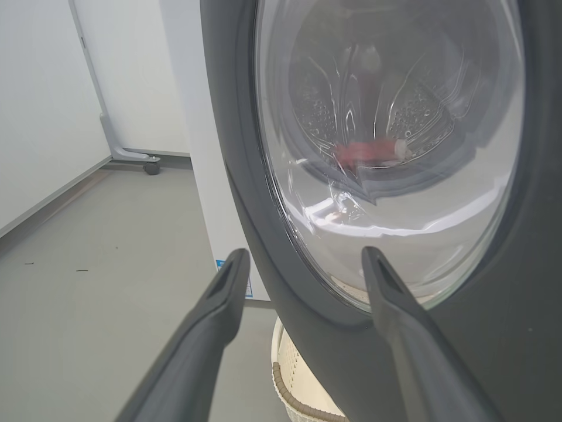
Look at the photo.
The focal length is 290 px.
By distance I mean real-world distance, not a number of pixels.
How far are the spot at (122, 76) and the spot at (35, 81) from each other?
10.5 inches
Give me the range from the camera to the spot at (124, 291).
21.5 inches
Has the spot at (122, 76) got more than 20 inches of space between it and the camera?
yep
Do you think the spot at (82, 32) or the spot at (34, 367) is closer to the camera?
the spot at (34, 367)
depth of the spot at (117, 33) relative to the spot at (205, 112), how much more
22.7 inches
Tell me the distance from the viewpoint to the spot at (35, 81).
33.5 inches
